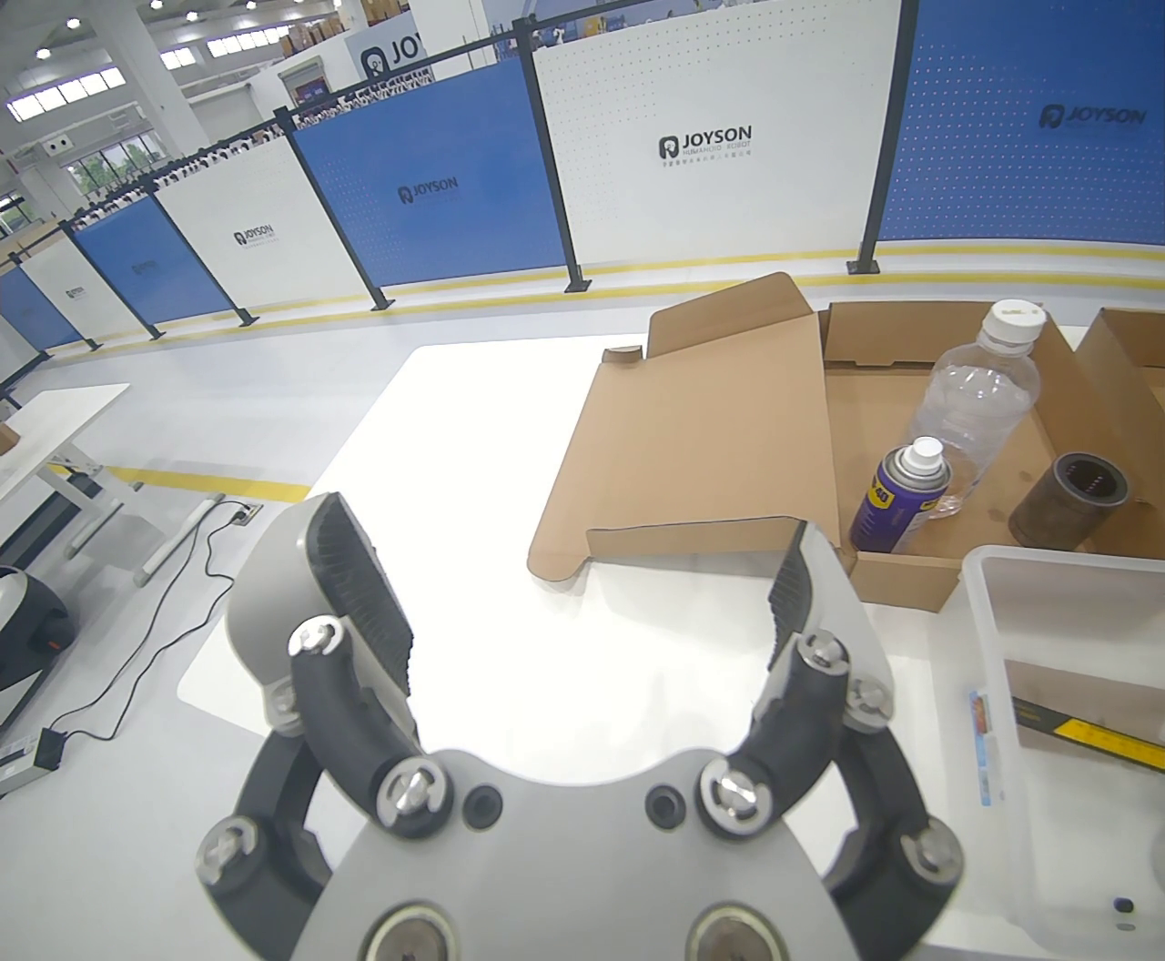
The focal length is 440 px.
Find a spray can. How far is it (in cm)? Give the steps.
Location: (912, 479)
Edge pixels: (873, 478), (927, 513)
Size in the image = sqrt((927 - 873)^2 + (513 - 478)^2) = 64 px
Physical size: about 4.3 cm
Distance from the camera = focal length * physical size / size in the image = 440 * 4.3 / 64 = 29.6 cm
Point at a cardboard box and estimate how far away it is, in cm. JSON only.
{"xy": [758, 411], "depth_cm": 41.8}
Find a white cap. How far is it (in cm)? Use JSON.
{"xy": [1013, 321], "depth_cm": 23.8}
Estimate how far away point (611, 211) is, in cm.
221.2
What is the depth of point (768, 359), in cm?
45.7
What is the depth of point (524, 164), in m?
2.134
